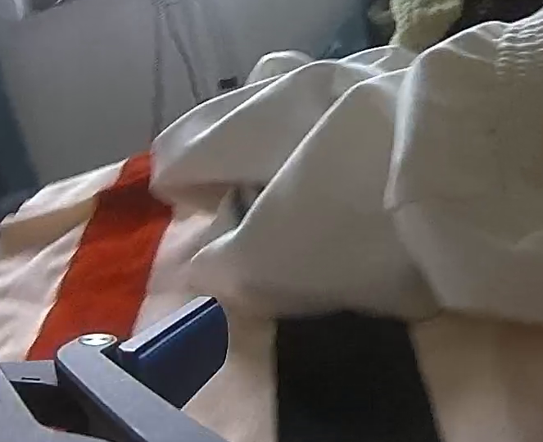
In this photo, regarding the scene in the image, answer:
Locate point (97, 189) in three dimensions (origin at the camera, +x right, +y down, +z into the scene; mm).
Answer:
(-195, -30, 657)

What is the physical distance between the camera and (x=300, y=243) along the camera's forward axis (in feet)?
1.302

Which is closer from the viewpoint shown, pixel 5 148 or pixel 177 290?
pixel 177 290

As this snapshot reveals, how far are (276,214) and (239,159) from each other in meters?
0.106

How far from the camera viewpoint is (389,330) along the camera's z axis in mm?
383

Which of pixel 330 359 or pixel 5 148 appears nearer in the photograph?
pixel 330 359

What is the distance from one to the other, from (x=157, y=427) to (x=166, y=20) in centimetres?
166.4

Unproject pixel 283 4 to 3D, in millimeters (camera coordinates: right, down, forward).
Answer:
(19, -612, 1675)

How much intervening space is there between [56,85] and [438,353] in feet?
5.629

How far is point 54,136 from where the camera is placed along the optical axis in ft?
6.117

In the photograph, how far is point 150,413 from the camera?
3.33 inches

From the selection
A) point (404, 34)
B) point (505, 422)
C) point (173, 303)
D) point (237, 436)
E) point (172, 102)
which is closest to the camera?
point (505, 422)

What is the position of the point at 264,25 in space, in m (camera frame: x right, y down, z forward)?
(-0.035, -0.556, 1.699)

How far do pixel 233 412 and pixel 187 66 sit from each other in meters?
1.433

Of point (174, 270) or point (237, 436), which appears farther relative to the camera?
point (174, 270)

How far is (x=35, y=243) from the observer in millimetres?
610

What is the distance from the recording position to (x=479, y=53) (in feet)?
1.288

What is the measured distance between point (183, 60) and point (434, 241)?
1.469 metres

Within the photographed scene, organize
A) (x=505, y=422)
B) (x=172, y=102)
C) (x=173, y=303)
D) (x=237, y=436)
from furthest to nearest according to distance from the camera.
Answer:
(x=172, y=102) → (x=173, y=303) → (x=237, y=436) → (x=505, y=422)

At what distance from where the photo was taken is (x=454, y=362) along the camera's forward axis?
340 mm

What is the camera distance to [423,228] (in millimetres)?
324

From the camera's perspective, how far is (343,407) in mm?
337

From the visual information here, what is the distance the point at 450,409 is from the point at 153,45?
1.607 metres
